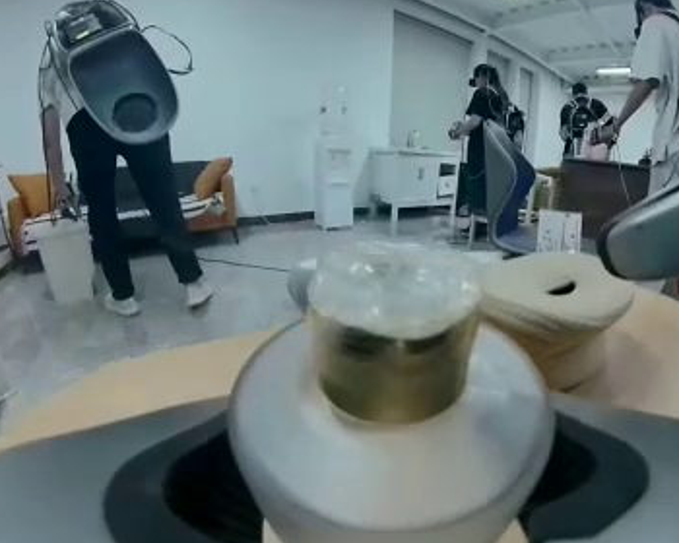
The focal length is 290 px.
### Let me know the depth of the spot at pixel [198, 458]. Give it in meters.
Approximately 0.08 m.

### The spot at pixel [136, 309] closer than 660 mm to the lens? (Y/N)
N

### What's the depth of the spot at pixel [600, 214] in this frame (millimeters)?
1114 mm.

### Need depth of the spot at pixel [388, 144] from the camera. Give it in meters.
The depth is 3.31 m.

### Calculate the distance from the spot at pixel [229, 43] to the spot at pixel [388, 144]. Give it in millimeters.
Estimated: 2046 mm.

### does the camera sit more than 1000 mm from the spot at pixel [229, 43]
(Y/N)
Y

